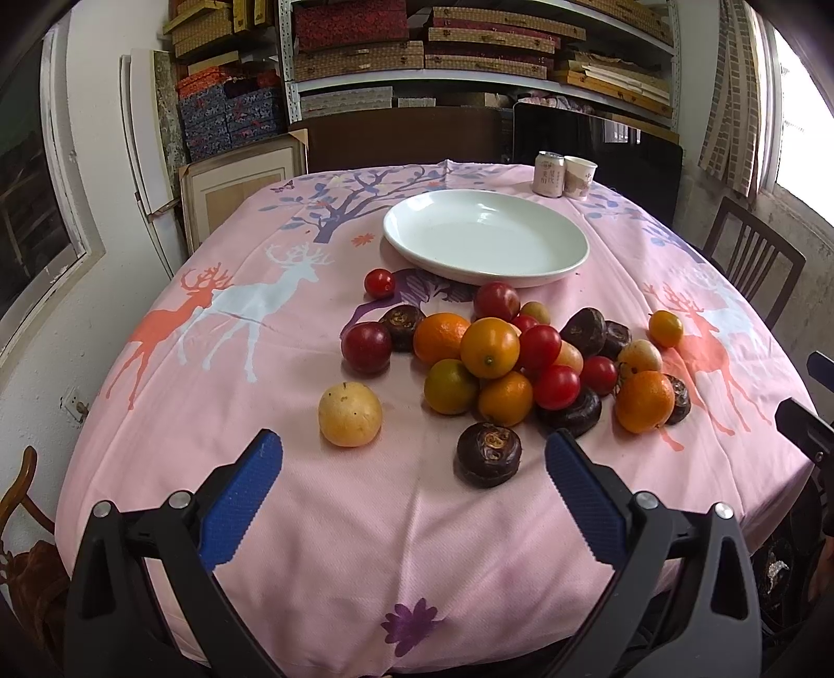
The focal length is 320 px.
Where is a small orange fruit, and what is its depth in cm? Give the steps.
Pixel: (490, 347)
Opposite edges: (489, 317), (489, 378)
Apparent size = 378 - 317 = 61 px
Physical size: about 3.6 cm
Distance from the camera = focal length * physical size / apparent size = 320 * 3.6 / 61 = 18.9 cm
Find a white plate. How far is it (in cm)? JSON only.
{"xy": [462, 234], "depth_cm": 40.4}
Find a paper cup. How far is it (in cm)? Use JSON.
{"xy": [580, 170], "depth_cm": 51.4}
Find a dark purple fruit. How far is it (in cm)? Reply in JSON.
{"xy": [488, 457], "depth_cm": 16.8}
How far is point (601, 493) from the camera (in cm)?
6.9
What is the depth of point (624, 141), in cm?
100.4
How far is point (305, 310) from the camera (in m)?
0.306
